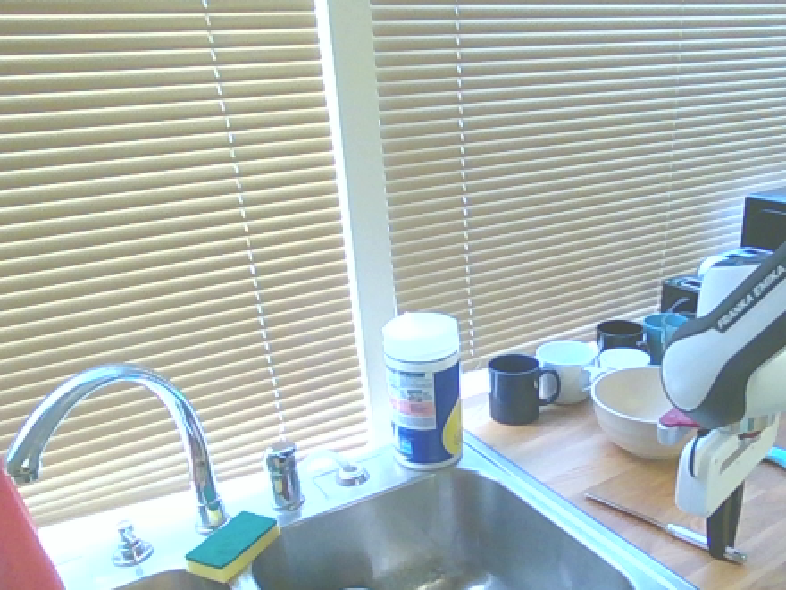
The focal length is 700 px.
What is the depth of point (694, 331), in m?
0.614
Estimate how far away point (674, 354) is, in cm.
63.3
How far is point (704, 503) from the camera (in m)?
0.718
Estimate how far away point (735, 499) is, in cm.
80.6
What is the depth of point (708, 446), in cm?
72.2
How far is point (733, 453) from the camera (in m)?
0.760
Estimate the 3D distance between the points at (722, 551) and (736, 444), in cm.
14.8
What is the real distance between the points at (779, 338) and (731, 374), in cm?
5.6
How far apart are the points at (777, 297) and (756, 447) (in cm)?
33.0
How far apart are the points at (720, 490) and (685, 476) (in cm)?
5.2
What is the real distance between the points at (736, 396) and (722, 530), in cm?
27.4
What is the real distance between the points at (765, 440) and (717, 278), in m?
0.237
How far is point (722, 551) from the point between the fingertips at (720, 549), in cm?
1.4
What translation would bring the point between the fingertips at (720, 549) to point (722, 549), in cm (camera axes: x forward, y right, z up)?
-1.5, -0.4, 0.4
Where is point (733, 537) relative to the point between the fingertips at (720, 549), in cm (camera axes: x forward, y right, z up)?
-1.1, 1.0, 1.7
